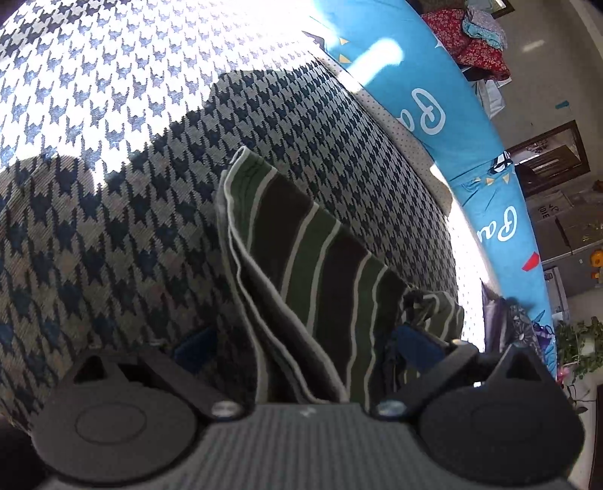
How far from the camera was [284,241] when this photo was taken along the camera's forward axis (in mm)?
207

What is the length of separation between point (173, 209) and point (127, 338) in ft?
0.277

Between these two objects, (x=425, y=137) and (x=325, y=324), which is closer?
(x=325, y=324)

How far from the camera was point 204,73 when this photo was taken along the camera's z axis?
200mm

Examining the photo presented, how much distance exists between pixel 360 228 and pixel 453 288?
0.251m

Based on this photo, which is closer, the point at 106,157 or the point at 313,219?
the point at 106,157

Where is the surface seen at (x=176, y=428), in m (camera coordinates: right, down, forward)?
(-0.031, 0.039, 0.052)

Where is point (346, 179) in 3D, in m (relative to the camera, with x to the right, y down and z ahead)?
(0.043, -0.090, 0.302)

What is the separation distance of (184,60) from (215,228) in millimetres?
166

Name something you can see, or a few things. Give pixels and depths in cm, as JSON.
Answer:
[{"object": "bed", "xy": [113, 188], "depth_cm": 13.2}]

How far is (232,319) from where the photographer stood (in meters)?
0.166

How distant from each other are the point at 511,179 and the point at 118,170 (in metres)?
0.635

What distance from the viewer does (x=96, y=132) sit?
127mm

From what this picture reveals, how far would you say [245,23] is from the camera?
9.99 inches

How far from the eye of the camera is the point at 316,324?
0.687 feet

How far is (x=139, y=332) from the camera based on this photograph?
128 mm

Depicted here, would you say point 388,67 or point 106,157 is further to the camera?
point 388,67

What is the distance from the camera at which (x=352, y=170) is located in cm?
31.5
